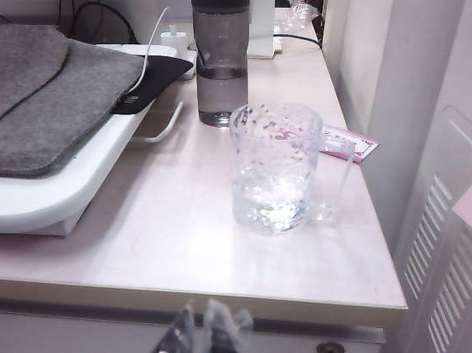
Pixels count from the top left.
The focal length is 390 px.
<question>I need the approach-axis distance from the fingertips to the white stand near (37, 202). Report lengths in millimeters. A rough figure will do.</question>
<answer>175</answer>
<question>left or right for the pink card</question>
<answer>right</answer>
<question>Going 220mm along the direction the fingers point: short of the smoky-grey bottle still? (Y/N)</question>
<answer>Y.</answer>
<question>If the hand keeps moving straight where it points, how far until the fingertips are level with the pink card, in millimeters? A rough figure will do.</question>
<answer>358</answer>
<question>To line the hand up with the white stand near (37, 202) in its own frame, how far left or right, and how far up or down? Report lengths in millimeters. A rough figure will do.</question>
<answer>141 to the left / 87 down</answer>
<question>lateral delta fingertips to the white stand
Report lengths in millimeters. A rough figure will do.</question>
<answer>141 to the left</answer>
